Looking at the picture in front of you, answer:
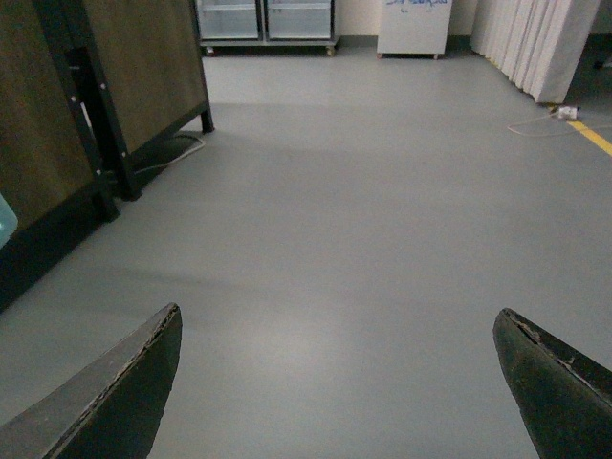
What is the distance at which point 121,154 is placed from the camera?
110.5cm

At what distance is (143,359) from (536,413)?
0.281 ft

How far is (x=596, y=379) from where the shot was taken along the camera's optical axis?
0.07 meters

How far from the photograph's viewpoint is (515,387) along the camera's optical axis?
0.09m

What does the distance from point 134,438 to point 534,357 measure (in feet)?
0.28

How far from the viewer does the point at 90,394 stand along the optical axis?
66 millimetres

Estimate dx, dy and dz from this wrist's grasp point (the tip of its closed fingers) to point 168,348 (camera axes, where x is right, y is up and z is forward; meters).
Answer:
(-0.040, -0.004, -0.012)

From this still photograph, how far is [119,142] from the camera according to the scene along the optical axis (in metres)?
1.08

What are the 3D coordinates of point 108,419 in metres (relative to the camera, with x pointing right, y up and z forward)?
(-0.036, -0.033, 0.068)

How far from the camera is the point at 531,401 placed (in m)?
0.09

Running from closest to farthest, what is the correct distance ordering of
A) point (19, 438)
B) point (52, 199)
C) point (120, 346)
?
point (19, 438)
point (120, 346)
point (52, 199)

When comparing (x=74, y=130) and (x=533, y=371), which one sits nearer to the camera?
(x=533, y=371)

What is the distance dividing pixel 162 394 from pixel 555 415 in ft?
0.28

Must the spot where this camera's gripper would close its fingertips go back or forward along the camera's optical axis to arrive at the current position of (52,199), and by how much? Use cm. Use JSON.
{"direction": "forward", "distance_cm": 79.2}

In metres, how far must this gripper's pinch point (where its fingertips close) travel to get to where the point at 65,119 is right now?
1.05

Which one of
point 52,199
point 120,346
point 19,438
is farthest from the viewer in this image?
point 52,199

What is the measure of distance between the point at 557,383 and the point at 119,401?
0.09m

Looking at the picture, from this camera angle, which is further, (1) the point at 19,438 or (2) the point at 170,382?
(2) the point at 170,382

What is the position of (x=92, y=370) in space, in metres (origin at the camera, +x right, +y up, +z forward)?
(-0.041, -0.026, 0.072)

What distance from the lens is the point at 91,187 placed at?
1.01 meters

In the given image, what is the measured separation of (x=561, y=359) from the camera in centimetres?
7.7

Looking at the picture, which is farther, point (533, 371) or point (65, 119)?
point (65, 119)

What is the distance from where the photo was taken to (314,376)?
675 millimetres

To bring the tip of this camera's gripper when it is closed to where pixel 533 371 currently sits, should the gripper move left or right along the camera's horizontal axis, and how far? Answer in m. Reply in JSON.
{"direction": "right", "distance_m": 0.042}

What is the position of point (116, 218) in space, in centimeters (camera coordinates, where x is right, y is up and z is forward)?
(-56.3, 4.7, 112.2)
